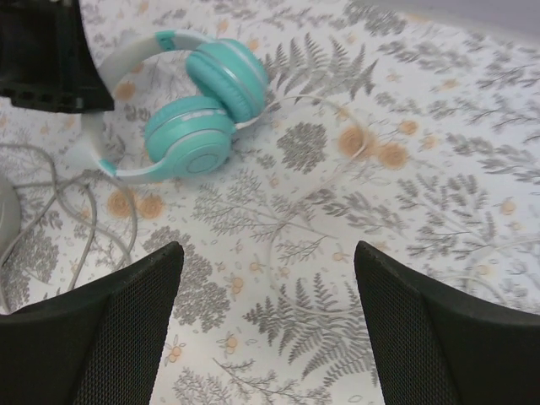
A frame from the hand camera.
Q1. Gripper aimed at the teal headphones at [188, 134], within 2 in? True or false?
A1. false

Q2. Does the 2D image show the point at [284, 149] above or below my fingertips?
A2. above

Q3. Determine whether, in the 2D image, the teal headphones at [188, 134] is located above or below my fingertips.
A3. above

